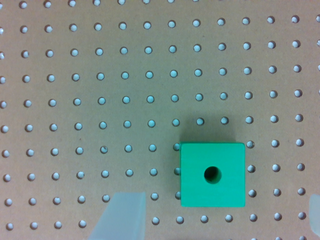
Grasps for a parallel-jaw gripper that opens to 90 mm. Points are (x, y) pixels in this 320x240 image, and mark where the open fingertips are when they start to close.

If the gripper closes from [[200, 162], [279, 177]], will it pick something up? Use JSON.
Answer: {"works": false, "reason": "finger_hits_object"}

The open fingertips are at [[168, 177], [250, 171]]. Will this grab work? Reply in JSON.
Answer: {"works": true}

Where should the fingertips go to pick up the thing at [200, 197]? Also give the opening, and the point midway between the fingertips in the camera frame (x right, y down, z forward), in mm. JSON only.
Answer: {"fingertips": [[168, 170], [250, 170]], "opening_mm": 83, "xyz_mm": [50, 52, 313]}

